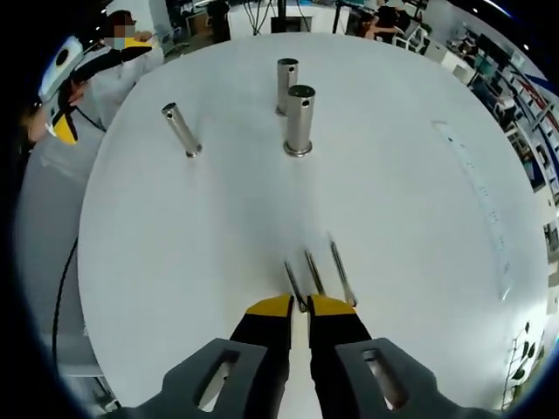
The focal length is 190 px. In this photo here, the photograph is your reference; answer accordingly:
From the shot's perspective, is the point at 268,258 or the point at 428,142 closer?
the point at 268,258

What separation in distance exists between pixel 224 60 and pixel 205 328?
41.7cm

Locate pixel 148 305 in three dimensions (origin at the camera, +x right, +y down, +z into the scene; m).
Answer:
(-0.128, 0.083, 0.112)

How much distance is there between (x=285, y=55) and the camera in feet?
0.823

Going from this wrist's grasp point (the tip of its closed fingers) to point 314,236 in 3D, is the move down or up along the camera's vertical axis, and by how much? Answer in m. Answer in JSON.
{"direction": "up", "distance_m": 0.044}

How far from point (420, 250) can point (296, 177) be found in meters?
0.128

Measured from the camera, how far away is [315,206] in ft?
0.476

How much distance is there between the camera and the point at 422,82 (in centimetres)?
25.3

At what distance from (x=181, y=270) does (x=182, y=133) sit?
120 millimetres

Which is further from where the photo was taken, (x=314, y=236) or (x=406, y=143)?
(x=406, y=143)

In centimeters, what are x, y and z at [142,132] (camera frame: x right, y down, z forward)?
(-21.7, -11.7, 18.4)

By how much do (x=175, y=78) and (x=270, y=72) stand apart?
8.17 inches

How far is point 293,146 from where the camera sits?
0.155 meters

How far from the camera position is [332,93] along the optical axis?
0.201 m

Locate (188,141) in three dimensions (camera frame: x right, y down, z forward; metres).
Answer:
(-0.099, -0.068, 0.147)

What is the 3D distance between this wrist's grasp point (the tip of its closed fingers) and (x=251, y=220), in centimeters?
6.7

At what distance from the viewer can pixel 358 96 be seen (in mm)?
202

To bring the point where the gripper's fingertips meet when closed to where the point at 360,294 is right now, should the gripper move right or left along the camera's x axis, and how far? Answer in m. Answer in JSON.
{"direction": "right", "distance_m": 0.047}

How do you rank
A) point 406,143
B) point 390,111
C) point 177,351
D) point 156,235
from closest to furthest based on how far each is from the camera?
1. point 177,351
2. point 156,235
3. point 406,143
4. point 390,111

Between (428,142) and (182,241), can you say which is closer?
(182,241)

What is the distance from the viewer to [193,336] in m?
0.106

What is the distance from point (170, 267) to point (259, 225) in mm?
86

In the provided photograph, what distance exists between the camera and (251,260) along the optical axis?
0.426 feet

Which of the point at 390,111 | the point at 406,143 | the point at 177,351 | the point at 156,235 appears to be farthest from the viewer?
the point at 390,111

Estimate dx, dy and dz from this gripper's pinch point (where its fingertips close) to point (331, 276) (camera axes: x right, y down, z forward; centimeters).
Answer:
(2.5, -1.6, 0.1)

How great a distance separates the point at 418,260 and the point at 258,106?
231 millimetres

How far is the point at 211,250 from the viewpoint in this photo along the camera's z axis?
0.433ft
